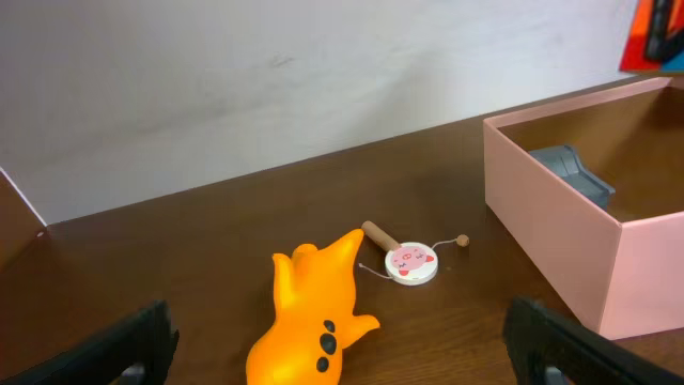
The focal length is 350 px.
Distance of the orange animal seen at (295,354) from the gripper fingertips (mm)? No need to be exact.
136

